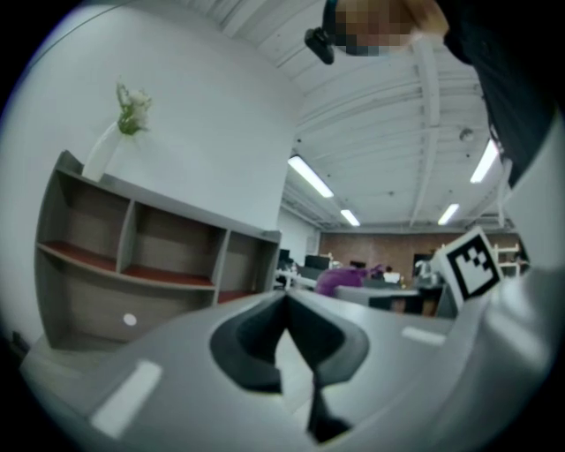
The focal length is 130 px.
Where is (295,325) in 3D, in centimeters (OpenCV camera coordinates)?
(1.0, 8.0, 9.2)

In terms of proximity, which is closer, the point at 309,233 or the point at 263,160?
the point at 263,160

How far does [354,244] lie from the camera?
4.666 meters

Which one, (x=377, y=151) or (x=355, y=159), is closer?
(x=377, y=151)

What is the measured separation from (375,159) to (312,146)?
104.0cm

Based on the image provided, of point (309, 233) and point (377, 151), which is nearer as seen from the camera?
point (377, 151)

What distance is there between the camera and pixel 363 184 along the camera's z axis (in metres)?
2.432

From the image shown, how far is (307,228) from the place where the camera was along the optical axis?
5.158 metres

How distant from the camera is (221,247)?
432mm

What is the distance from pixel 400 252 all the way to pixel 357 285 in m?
5.313

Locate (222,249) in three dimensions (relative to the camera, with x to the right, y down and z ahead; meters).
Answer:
(-0.202, 0.079, 0.419)

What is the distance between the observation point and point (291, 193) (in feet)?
10.379

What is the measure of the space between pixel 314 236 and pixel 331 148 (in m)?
3.775

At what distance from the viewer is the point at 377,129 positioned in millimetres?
1241

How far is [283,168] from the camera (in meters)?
0.833

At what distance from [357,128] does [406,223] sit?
419.3 centimetres

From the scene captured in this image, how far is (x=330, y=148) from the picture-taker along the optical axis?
5.883ft
